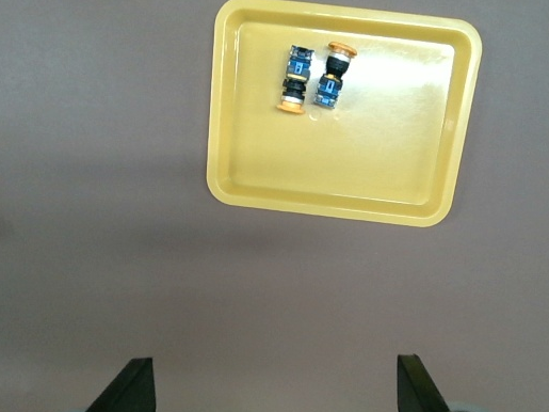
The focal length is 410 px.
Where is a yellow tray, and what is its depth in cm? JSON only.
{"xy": [375, 158], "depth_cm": 56.8}
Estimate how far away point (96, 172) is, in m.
0.594
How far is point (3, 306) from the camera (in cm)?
65.5
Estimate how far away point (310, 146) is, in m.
0.569
